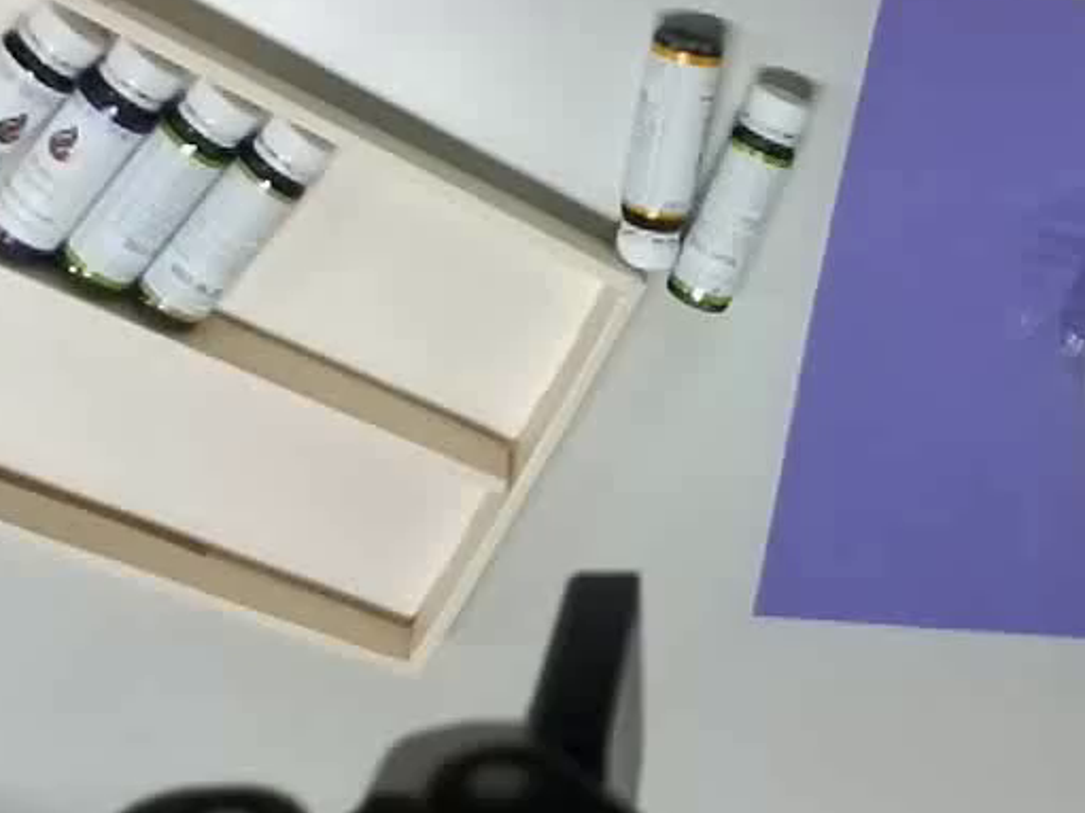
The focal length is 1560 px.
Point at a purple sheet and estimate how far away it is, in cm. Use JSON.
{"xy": [1064, 111], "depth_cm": 55.9}
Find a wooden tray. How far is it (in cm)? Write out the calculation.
Position in the image: (289, 455)
Edge pixels: (22, 527), (205, 9)
Apparent size = sqrt((205 - 22)^2 + (527 - 9)^2) = 549 px
True size: about 19.0 cm
Depth = focal length * true size / apparent size = 1560 * 19.0 / 549 = 54.0 cm
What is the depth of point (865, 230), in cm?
56.6
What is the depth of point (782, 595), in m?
0.635
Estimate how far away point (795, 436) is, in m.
0.601
